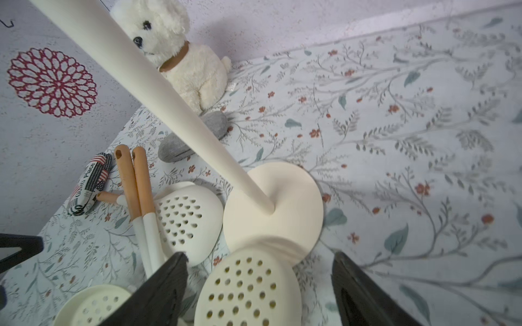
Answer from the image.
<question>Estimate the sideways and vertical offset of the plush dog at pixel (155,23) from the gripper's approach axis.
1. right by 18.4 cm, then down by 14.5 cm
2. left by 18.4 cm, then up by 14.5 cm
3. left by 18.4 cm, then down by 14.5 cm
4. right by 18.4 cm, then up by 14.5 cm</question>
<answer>2. left by 18.4 cm, then up by 14.5 cm</answer>
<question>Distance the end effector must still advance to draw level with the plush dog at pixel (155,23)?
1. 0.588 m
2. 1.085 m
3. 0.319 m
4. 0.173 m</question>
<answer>3. 0.319 m</answer>
